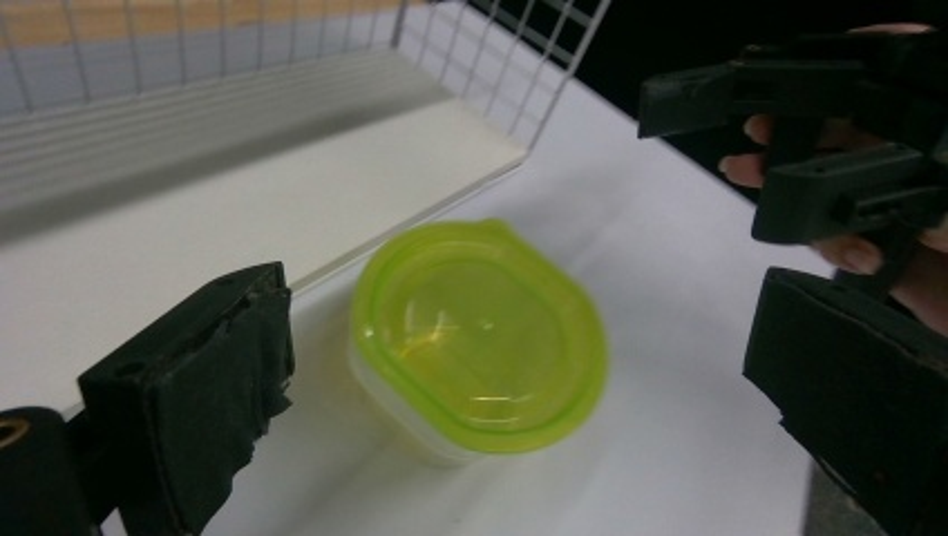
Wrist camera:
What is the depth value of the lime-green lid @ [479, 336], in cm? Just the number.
19.4
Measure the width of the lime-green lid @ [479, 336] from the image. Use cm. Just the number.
10.2
